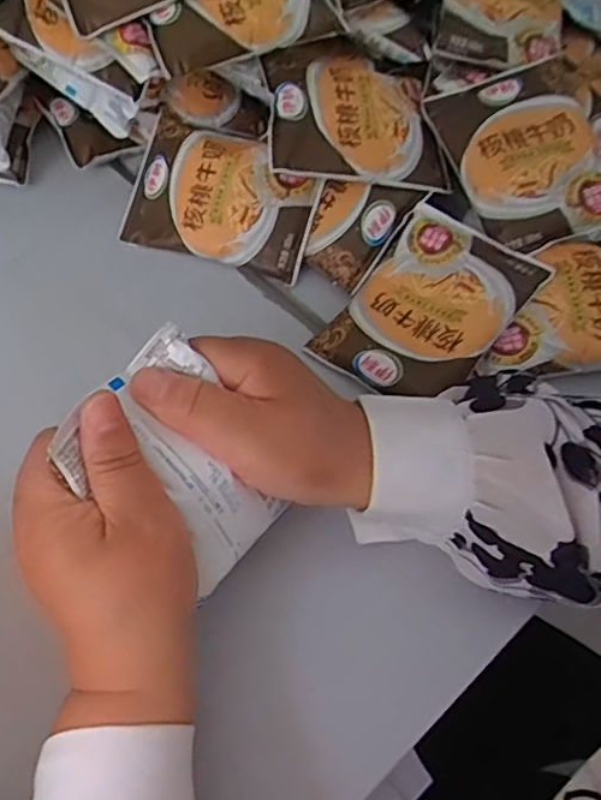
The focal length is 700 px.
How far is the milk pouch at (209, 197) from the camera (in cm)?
49.1
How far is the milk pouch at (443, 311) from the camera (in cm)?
44.5
